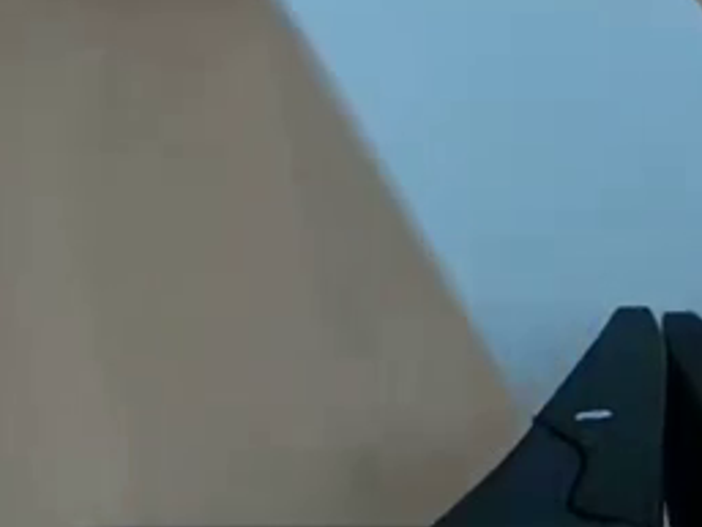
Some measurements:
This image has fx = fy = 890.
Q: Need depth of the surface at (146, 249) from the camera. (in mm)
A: The z-distance from the camera to the surface at (146, 249) is 201 millimeters.
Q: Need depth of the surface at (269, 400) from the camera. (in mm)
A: The z-distance from the camera to the surface at (269, 400) is 186 millimeters.
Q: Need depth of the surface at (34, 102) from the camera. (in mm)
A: The z-distance from the camera to the surface at (34, 102) is 216 millimeters.
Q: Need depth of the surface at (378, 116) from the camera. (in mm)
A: The z-distance from the camera to the surface at (378, 116) is 136 millimeters.
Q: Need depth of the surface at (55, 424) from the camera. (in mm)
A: The z-distance from the camera to the surface at (55, 424) is 198 millimeters.
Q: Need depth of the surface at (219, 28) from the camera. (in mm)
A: The z-distance from the camera to the surface at (219, 28) is 208 millimeters.
